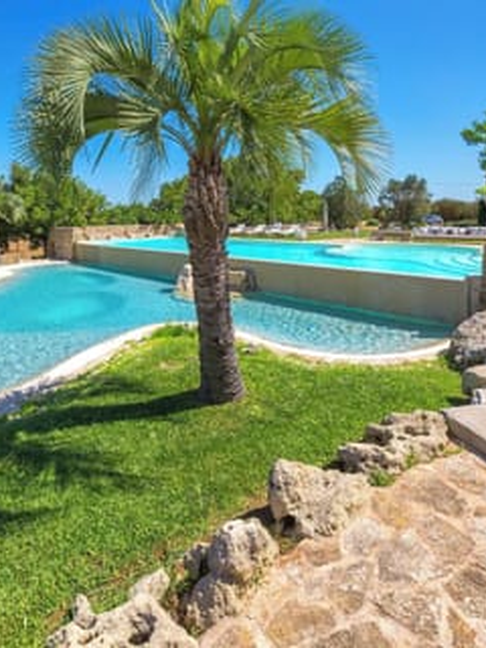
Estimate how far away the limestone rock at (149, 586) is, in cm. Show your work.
Edge pixels: (128, 597), (170, 577)
True size ≈ 29.1 cm
Size in pixels = √((170 − 128)² + (597 − 577)²) = 47 px
Focal length ≈ 470 px
Distance from the camera = focal length × true size ÷ size in pixels = 470 × 29.1 ÷ 47 = 291.0 cm
